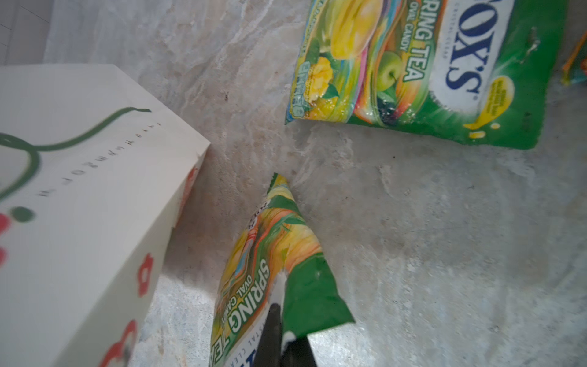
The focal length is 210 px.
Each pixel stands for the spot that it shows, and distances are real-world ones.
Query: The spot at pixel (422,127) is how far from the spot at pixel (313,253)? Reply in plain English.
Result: I get 11.3 centimeters.
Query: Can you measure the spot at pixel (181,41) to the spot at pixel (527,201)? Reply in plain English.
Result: 38.9 centimeters or so.
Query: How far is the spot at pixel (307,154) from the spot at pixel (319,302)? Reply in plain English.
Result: That's roughly 13.9 centimeters.
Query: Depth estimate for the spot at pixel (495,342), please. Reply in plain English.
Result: It's 13.0 centimeters away.
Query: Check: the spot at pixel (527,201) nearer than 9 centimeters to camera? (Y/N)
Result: N
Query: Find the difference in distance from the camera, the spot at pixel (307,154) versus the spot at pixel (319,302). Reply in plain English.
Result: The spot at pixel (307,154) is farther by 11.8 centimeters.
